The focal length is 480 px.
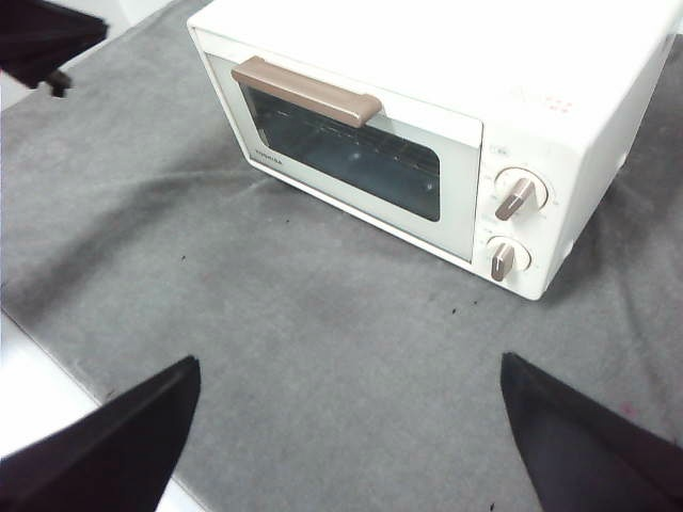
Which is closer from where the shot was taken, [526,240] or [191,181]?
[526,240]

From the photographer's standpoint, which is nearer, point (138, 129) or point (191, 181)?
point (191, 181)

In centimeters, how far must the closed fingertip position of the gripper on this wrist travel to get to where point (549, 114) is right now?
23.8

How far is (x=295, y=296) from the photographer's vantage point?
1.606 ft

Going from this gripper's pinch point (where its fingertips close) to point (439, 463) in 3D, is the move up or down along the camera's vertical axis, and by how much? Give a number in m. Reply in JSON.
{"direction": "down", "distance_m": 0.134}

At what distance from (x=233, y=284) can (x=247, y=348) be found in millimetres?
80

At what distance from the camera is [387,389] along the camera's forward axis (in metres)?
0.418

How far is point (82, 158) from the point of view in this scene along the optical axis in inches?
26.40

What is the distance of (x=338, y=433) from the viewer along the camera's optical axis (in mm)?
402

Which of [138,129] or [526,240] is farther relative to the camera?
[138,129]

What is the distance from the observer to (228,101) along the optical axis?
521mm

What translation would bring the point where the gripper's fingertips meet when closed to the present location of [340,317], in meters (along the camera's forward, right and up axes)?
(0.344, -0.010, -0.032)

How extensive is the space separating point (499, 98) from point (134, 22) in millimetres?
855

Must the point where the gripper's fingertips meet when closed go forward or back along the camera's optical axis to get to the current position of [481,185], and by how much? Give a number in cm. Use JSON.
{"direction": "forward", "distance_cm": 22.9}

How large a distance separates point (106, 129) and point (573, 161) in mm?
652

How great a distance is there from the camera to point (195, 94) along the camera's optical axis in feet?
2.383

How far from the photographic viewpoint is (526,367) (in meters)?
0.111

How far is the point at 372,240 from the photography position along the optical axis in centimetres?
51.8

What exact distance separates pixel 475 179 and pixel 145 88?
609mm

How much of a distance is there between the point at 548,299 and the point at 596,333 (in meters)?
0.049

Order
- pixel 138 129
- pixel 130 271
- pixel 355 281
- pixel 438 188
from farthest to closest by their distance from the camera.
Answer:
pixel 138 129 > pixel 130 271 > pixel 355 281 > pixel 438 188

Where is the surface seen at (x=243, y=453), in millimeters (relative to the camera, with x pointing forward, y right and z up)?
(403, -89, -167)

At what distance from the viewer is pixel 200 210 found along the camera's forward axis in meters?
0.581

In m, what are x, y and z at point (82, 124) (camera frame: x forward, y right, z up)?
(0.720, -0.398, 0.194)

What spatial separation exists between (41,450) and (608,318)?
1.467ft

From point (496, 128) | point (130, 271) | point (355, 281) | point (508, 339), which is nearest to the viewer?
point (496, 128)

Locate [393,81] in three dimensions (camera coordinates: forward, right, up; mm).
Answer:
(338, 30, 121)
